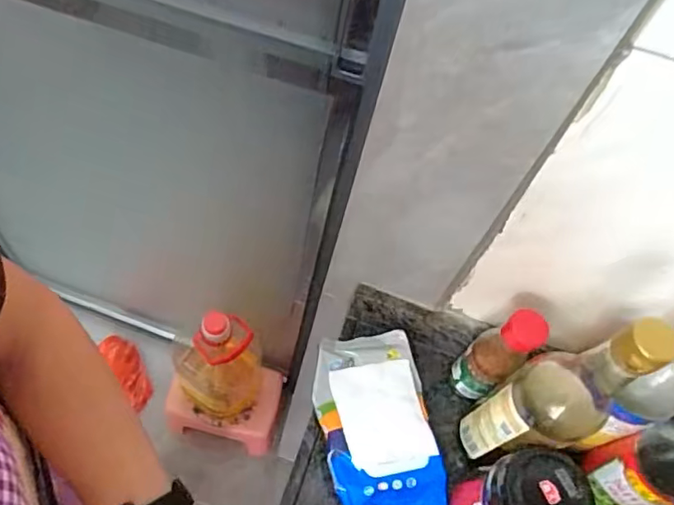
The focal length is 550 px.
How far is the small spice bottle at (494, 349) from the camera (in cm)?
50.3
